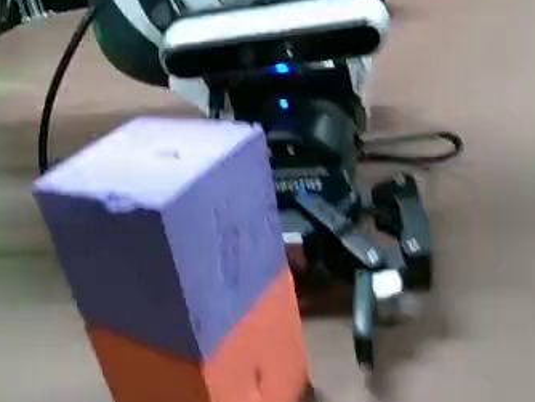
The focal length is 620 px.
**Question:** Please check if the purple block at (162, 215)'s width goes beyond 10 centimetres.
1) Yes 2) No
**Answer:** 2)

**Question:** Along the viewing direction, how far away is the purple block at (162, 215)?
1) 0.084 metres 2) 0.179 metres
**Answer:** 2)

